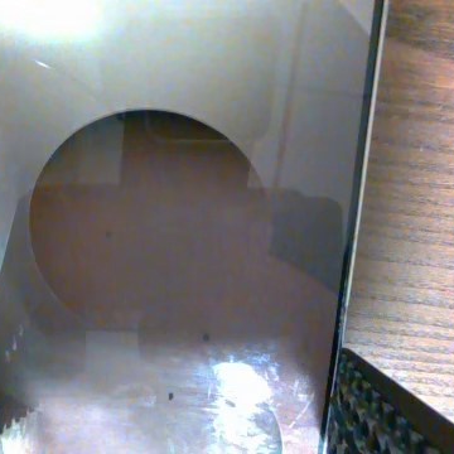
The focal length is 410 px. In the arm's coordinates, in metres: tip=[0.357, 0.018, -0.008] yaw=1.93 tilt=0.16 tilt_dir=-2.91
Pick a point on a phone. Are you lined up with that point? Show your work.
Phone: pixel (150, 124)
Going straight down, the gripper lands at: (165, 372)
Error right in the picture ≈ -0.003 m
Error up in the picture ≈ 0.057 m
Picture right, in the arm's axes = (cos(yaw), sin(yaw)) = (cos(1.93), sin(1.93)) = (-0.352, 0.936)
Picture up, in the arm's axes = (-sin(yaw), cos(yaw)) = (-0.936, -0.352)
Move = error right × picture right + error up × picture up = -0.003 × (-0.352, 0.936) + 0.057 × (-0.936, -0.352) = (-0.052, -0.023) m
New position = tip + move = (0.357, 0.018) + (-0.052, -0.023) = (0.305, -0.005) m
Distance to move = √((-0.052)² + (-0.023)²) = 0.057 m
Lined up (within 0.02 m)? 0.057 ≥ 0.02, so no
